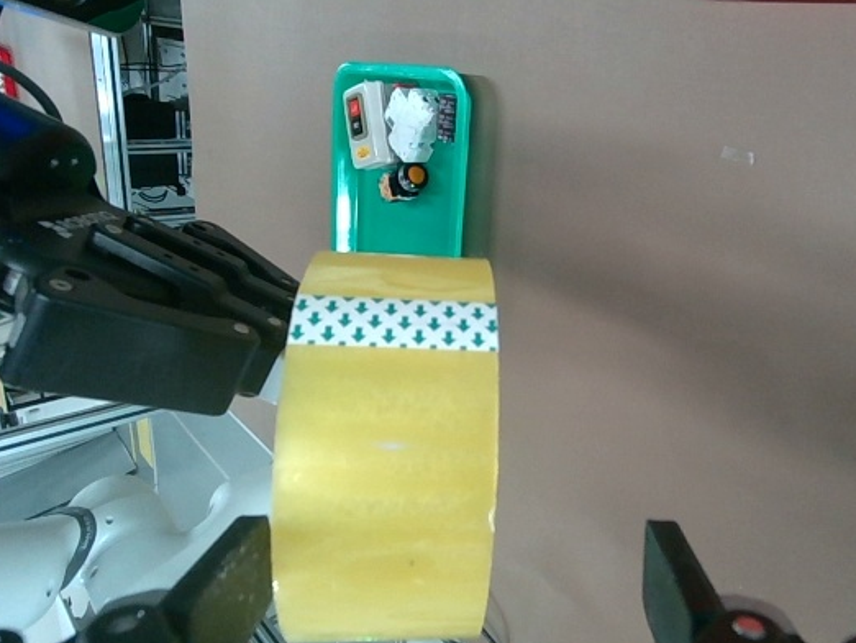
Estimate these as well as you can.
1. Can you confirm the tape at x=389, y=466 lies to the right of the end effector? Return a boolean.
false
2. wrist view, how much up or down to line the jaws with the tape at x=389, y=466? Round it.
Seen from the wrist camera, the tape at x=389, y=466 sits off the gripper axis vertically, at 0.02 m up.
